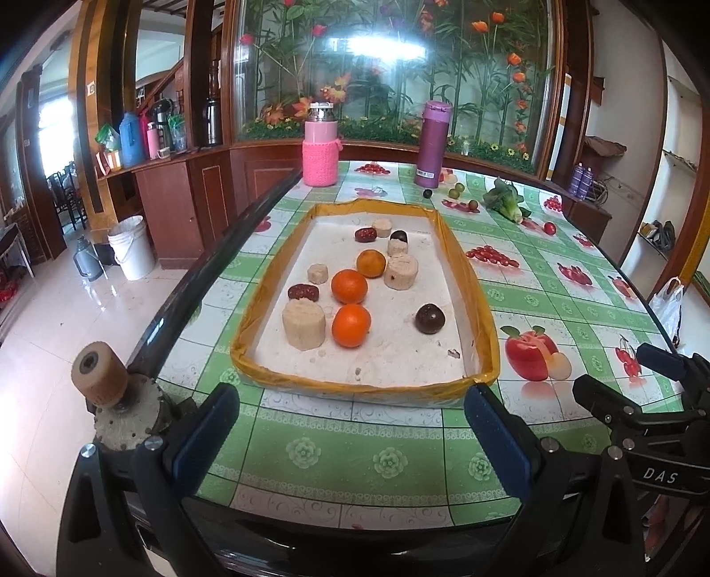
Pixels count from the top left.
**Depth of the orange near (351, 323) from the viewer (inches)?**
8.3

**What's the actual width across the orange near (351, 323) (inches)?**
1.1

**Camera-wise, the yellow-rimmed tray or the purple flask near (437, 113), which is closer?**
yellow-rimmed tray

